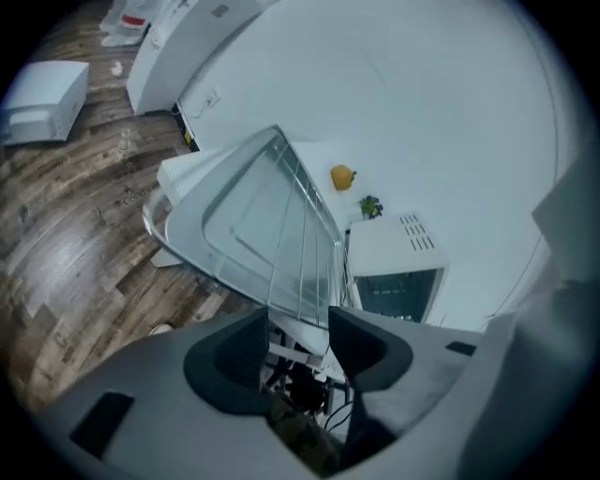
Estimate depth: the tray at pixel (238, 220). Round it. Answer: I'd say 12 cm.
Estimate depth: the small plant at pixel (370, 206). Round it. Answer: I'd say 54 cm.
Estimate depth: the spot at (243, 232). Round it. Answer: I'd say 13 cm.
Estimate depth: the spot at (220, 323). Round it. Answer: I'd say 6 cm.
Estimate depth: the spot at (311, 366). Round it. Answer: I'd say 20 cm.
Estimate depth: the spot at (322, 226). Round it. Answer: I'd say 30 cm.
